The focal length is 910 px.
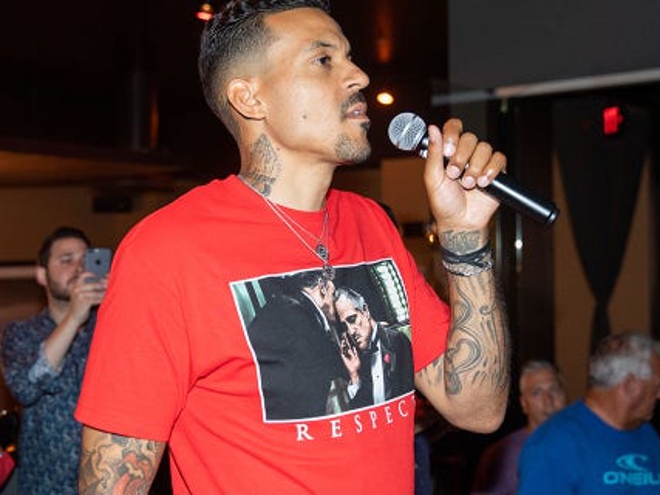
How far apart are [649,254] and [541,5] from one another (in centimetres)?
483

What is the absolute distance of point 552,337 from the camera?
15.8 ft

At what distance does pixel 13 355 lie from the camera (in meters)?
3.10

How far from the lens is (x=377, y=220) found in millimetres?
1529

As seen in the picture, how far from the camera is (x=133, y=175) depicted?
696 centimetres

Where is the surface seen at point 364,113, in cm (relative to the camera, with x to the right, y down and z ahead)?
(5, -20, 136)

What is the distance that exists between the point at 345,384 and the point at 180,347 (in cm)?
23

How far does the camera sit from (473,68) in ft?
14.0

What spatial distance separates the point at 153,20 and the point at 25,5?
827 millimetres

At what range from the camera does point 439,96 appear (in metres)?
4.35

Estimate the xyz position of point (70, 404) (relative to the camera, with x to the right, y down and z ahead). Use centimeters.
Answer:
(-84, 51, 292)

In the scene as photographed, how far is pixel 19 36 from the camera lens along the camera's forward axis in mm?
6009

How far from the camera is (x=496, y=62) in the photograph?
13.8ft

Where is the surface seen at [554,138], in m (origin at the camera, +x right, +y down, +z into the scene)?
(1.17, -0.57, 4.85)

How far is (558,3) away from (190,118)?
17.1ft

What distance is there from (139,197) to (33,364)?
6447 millimetres

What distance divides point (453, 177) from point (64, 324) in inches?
77.0

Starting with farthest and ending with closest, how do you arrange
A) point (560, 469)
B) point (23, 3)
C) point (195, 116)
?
point (195, 116) → point (23, 3) → point (560, 469)

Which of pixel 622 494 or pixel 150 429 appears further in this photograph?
pixel 622 494

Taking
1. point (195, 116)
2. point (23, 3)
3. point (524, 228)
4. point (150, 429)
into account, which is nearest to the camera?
point (150, 429)

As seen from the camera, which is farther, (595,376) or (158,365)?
(595,376)

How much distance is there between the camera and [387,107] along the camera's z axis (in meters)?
4.65

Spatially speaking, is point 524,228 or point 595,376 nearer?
point 595,376
